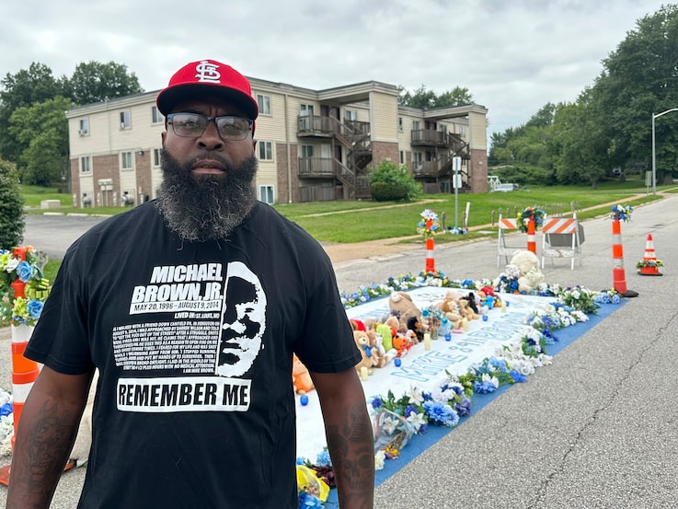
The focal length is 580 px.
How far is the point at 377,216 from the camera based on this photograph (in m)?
28.8

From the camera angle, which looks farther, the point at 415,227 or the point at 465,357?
the point at 415,227

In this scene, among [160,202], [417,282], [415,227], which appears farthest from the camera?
[415,227]

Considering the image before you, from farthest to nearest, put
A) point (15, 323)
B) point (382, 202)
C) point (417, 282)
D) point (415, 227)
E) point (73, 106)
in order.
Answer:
point (73, 106) → point (382, 202) → point (415, 227) → point (417, 282) → point (15, 323)

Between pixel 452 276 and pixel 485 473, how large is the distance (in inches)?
362

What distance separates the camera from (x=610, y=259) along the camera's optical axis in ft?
49.2

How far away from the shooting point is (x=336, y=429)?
1971 mm

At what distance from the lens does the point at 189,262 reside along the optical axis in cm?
185

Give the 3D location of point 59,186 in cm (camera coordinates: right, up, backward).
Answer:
(-3405, 830, -7193)

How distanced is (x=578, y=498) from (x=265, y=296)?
9.19 ft

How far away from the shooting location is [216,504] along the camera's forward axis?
1647 mm

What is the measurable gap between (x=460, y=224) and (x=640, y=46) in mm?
54175

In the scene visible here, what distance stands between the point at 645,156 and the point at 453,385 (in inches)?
2757

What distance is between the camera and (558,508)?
11.4 ft

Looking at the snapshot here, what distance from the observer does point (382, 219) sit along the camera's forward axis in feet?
91.1

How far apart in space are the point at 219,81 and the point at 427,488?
2949mm

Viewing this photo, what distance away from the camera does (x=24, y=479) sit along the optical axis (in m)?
1.89

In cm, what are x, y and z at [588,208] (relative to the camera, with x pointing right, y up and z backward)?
(1678, 310, -3896)

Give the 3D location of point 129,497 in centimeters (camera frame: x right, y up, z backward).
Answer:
(-60, -69, -169)

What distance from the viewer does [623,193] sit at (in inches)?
2155

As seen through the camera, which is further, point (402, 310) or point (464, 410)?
point (402, 310)

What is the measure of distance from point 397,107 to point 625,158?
38752 millimetres

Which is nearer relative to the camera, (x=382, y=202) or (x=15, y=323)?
(x=15, y=323)
